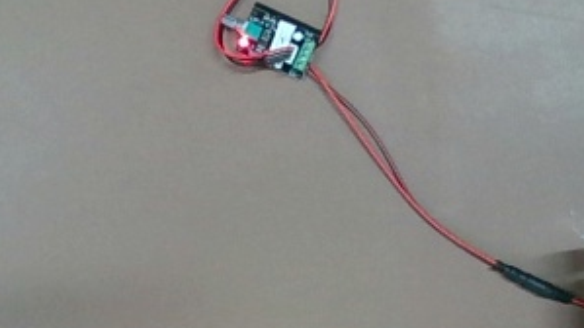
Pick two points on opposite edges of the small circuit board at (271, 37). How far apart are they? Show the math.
Physical span ≈ 4.8 cm
Edges: (245, 26), (311, 55)
Span in the image = √((311 - 245)² + (55 - 26)²) = 72 px
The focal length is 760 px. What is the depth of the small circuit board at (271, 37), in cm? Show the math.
Depth = focal length · physical span / span in the image = 760 · 4.8 / 72 = 50.7 cm
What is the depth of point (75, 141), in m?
0.53
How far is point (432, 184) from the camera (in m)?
0.53
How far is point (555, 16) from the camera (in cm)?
51.0
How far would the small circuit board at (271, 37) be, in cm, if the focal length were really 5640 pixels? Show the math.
Depth = focal length · physical span / span in the image = 5640 · 4.8 / 72 = 376.0 cm
